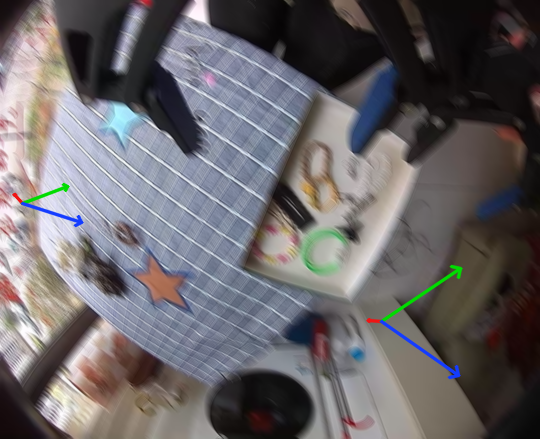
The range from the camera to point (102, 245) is 13 inches.
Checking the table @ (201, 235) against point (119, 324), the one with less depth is the table @ (201, 235).
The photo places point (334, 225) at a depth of 13 inches.
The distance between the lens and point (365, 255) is 14 inches.
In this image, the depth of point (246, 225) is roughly 13 inches.
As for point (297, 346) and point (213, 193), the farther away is point (297, 346).
